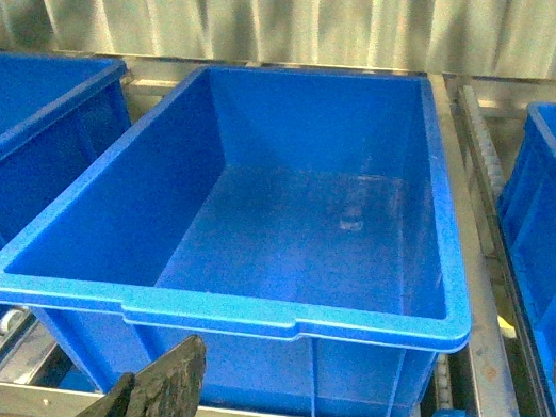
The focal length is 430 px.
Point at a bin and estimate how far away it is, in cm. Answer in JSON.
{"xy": [268, 215], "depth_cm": 66.4}
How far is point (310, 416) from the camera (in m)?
0.408
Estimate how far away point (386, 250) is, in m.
0.608
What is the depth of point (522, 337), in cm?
48.2
